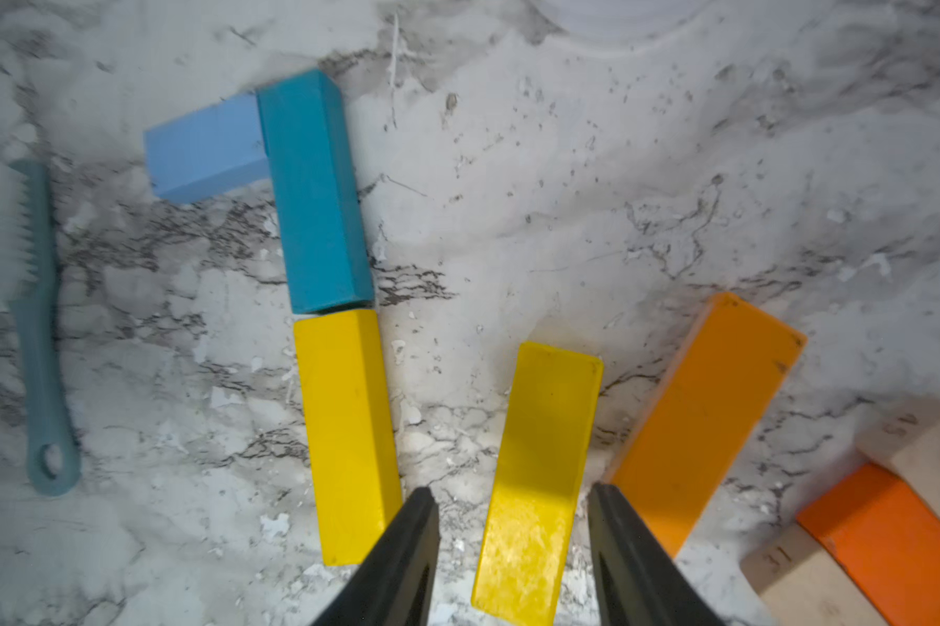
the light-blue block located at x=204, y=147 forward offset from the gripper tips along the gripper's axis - 10 centimeters
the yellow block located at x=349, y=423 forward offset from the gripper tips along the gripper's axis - 4 centimeters
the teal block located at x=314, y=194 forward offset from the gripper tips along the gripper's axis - 8 centimeters
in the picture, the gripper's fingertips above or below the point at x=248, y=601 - Above
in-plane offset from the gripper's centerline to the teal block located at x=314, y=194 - Left 8 centimeters, then up 6 centimeters
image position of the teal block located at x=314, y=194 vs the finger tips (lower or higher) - Higher
